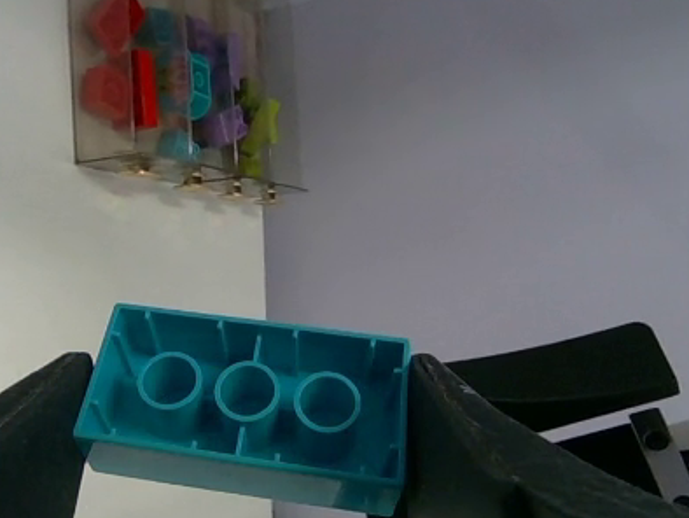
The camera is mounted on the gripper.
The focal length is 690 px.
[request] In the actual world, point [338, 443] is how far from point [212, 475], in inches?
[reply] 1.0 in
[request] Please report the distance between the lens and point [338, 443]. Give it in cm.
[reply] 12.5 cm
